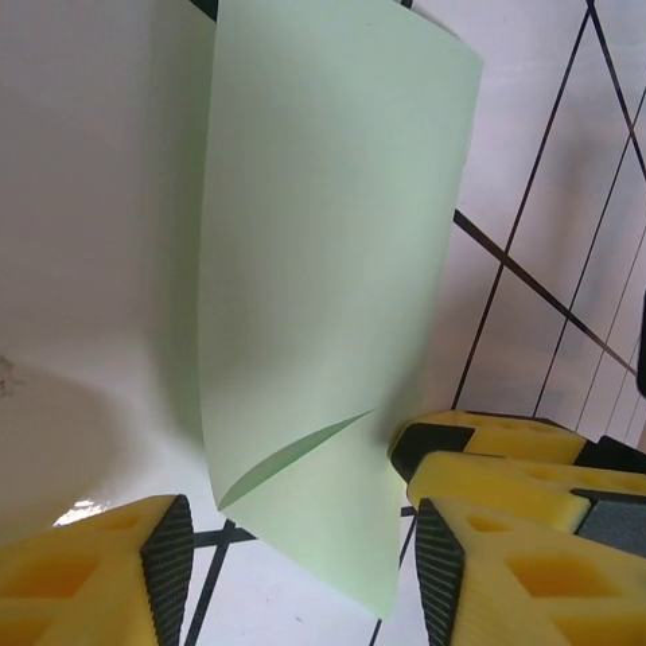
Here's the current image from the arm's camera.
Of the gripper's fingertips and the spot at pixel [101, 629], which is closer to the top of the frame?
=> the gripper's fingertips
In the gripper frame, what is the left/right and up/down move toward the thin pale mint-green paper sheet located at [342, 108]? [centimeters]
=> right: 0.8 centimeters; up: 6.3 centimeters
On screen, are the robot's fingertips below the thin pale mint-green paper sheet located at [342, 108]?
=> yes
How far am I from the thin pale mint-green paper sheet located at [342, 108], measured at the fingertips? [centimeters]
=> 8.6 centimeters
